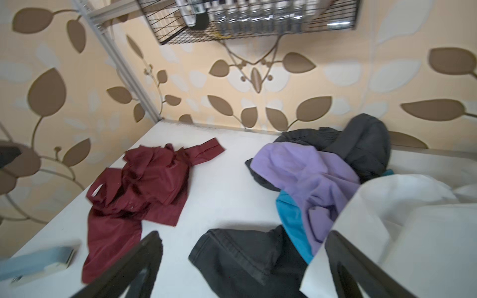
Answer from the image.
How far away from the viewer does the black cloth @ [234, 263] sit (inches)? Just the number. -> 12.7
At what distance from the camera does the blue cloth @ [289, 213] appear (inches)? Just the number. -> 14.4
